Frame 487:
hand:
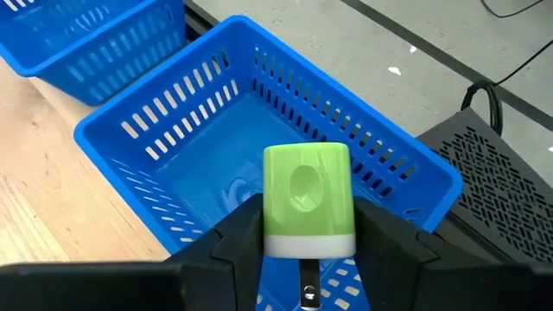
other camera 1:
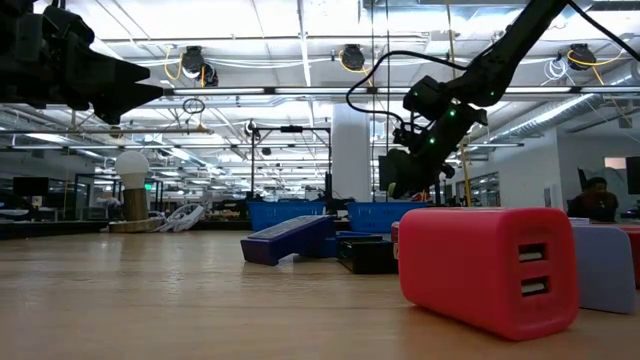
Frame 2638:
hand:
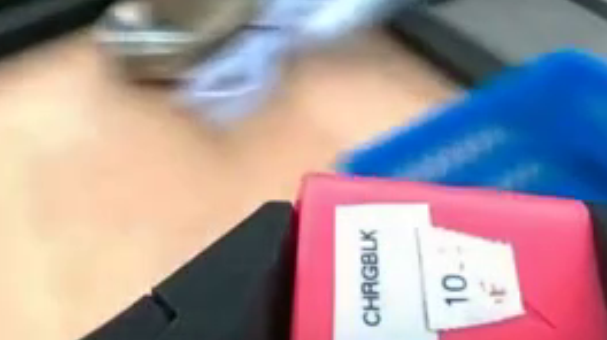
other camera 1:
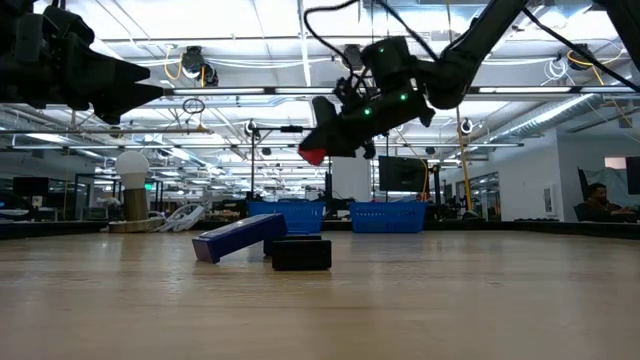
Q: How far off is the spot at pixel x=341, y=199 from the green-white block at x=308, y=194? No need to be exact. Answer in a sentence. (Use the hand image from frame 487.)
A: Taking depth into account, the green-white block at x=308, y=194 and the spot at pixel x=341, y=199 are 1 centimetre apart.
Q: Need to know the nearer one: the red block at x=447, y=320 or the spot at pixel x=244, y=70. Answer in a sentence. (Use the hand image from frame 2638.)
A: In the comparison between the red block at x=447, y=320 and the spot at pixel x=244, y=70, the closer to the camera is the red block at x=447, y=320.
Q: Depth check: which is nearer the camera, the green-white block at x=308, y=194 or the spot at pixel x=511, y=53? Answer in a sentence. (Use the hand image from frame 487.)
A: Of the green-white block at x=308, y=194 and the spot at pixel x=511, y=53, the one in front from the camera's view is the green-white block at x=308, y=194.
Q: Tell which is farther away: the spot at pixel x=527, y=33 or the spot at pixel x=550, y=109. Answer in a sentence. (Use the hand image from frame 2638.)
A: For the spot at pixel x=527, y=33 versus the spot at pixel x=550, y=109, the deeper object is the spot at pixel x=527, y=33.
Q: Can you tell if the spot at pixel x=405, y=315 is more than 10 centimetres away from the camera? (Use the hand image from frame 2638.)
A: Nope.
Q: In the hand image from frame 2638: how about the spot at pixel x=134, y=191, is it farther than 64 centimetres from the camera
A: Nope.
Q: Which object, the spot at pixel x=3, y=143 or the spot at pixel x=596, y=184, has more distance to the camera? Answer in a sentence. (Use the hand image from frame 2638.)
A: Of the spot at pixel x=3, y=143 and the spot at pixel x=596, y=184, the more distant from the viewpoint is the spot at pixel x=3, y=143.
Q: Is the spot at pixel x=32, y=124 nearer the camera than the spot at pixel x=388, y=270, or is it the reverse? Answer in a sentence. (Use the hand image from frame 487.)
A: Of the two, the spot at pixel x=32, y=124 and the spot at pixel x=388, y=270, the one nearest the camera is the spot at pixel x=388, y=270.
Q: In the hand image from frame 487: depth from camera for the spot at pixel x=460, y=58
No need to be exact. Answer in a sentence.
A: The camera sees the spot at pixel x=460, y=58 at a depth of 132 centimetres.
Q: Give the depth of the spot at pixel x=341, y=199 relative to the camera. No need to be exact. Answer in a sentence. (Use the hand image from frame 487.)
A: The spot at pixel x=341, y=199 appears at a camera distance of 8 centimetres.
